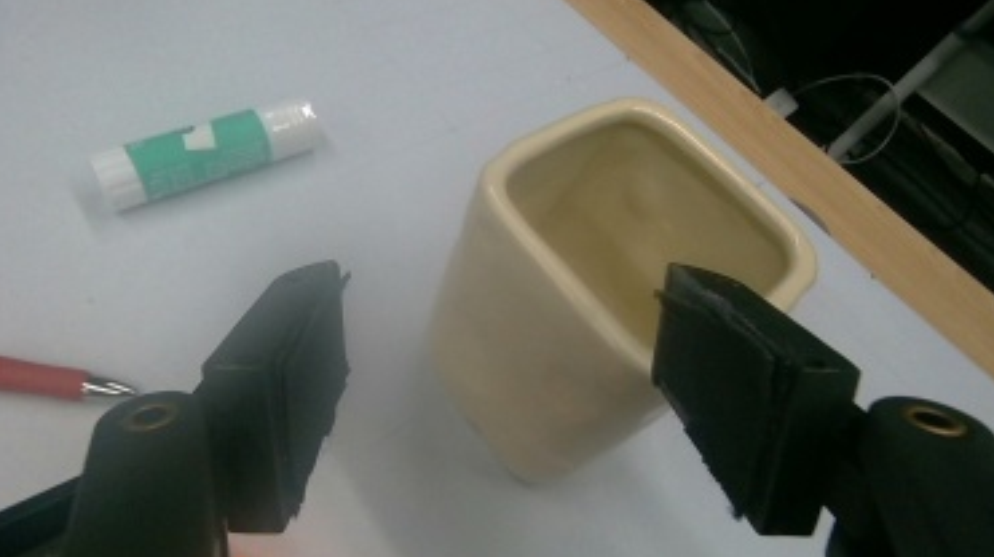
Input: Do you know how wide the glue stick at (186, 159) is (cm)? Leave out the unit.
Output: 2.5
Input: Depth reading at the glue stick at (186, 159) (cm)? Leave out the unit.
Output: 24.6
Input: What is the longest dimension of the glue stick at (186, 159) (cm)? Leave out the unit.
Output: 9.4
